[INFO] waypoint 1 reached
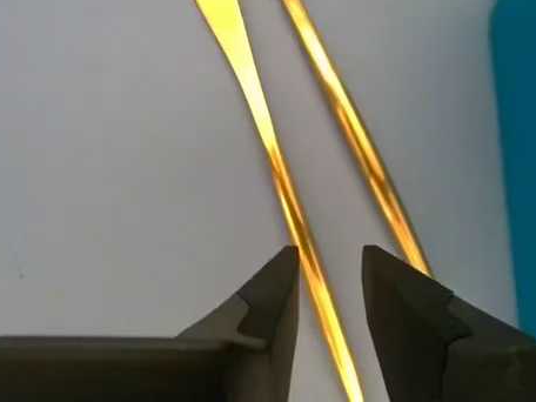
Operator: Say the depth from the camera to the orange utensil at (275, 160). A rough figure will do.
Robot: Somewhere near 5 inches.
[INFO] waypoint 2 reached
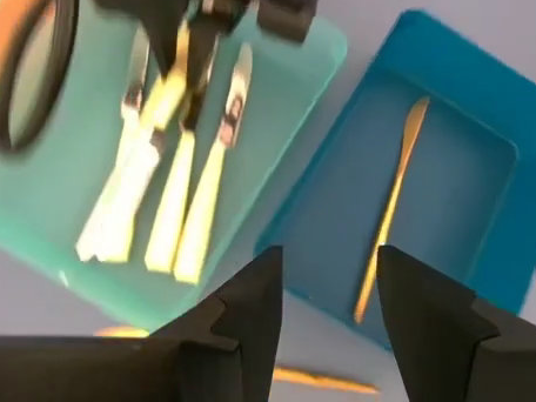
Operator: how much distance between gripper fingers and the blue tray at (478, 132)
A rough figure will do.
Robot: The fingertips are 13 inches from the blue tray at (478, 132).
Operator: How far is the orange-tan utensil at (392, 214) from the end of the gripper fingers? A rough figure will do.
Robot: That's about 9 inches.
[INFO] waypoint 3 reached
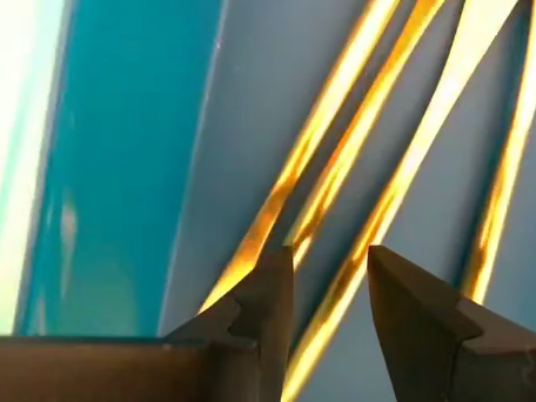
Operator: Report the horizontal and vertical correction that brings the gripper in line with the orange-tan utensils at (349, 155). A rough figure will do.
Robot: Approximately 0 inches right and 1 inch up.
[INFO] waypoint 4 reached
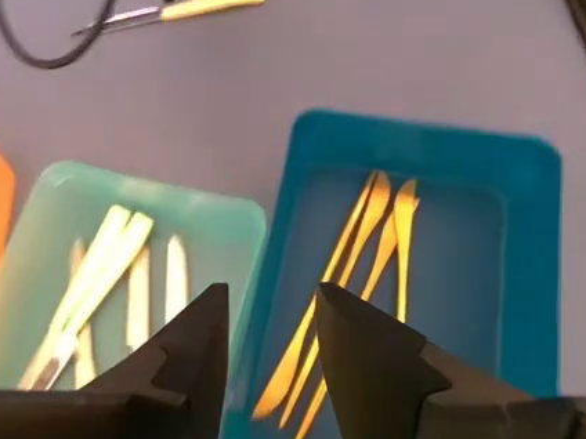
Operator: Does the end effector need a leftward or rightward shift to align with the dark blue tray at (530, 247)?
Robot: Confirmed: right.
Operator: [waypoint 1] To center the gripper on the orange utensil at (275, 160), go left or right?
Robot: I'm going with left.
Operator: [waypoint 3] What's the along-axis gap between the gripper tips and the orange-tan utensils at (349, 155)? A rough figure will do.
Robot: About 1 inch.
